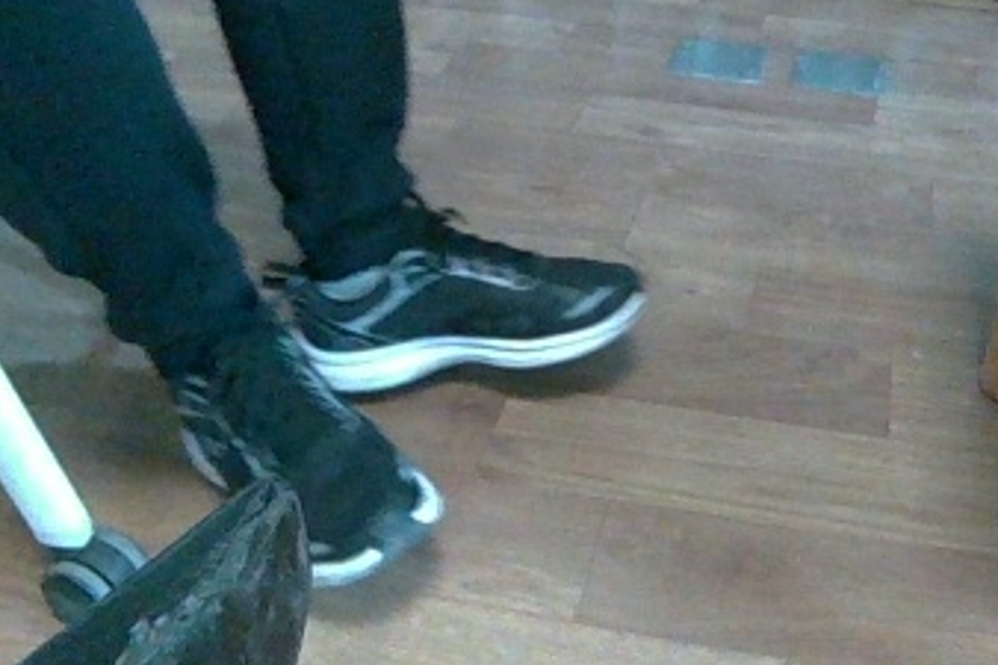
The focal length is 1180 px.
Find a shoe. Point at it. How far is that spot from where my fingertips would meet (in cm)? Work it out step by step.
Where the fingertips would meet: pixel (777, 505), depth ≈ 10.2 cm
Shoe: pixel (261, 415), depth ≈ 76.5 cm
Ahead = object depth - fingertip depth = 76.5 - 10.2 = 66.3 cm
Right of the fingertips ≈ -26.8 cm
Down from the fingertips ≈ 6.2 cm
Distance = sqrt(ahead^2 + right^2 + down^2) = sqrt(66.3^2 + (-26.8)^2 + 6.2^2) = 71.8 cm
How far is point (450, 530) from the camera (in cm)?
82.5
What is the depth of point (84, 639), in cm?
7.6
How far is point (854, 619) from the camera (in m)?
0.772
